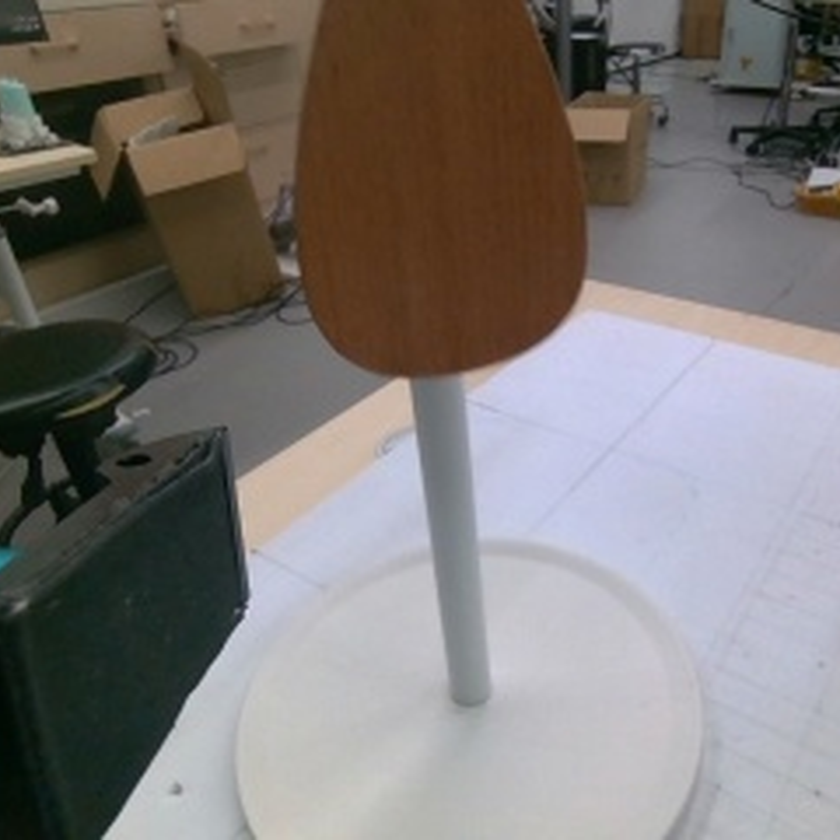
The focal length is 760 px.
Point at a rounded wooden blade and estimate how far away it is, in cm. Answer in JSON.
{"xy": [439, 166], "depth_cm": 18.2}
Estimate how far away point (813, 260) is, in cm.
247.7
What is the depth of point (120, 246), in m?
2.52
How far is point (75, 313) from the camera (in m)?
2.34
